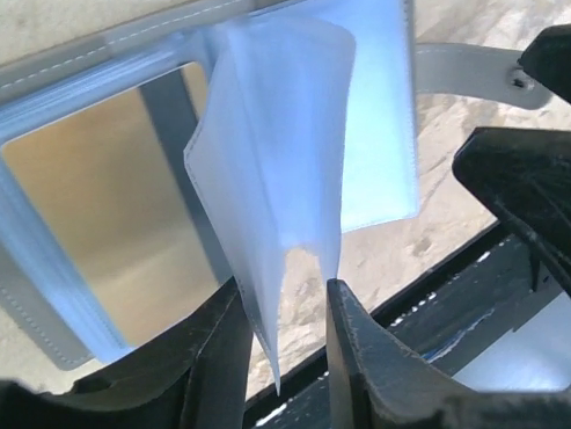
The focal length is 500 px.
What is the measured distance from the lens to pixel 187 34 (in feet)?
0.464

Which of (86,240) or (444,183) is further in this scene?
(444,183)

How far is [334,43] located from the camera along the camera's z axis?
149 millimetres

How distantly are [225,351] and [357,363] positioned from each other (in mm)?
28

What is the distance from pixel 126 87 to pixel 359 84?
0.075 metres

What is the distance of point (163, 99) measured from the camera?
14.6 cm

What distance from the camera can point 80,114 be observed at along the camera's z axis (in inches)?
5.41

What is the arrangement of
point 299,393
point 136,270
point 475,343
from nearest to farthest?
point 136,270
point 299,393
point 475,343

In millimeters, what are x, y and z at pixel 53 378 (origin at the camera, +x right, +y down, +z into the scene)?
(-83, 59, 185)

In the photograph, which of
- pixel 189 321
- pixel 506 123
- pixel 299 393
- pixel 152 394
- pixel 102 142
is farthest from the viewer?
pixel 299 393

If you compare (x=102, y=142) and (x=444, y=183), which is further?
(x=444, y=183)

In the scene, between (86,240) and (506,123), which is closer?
(86,240)

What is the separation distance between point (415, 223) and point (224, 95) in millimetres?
148

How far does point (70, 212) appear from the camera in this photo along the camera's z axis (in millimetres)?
153

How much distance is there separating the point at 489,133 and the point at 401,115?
0.085 meters

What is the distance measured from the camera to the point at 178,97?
14.8 cm

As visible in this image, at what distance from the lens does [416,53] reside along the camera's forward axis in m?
0.189

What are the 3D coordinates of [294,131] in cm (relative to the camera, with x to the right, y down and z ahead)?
(0.3, -2.7, 16.0)

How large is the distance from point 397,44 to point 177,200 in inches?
3.57

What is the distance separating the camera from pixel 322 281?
238 millimetres

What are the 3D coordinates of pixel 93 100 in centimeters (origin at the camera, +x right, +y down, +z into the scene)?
(-5.2, -3.1, 13.7)

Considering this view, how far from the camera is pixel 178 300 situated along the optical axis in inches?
7.73

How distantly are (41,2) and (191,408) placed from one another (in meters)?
0.102
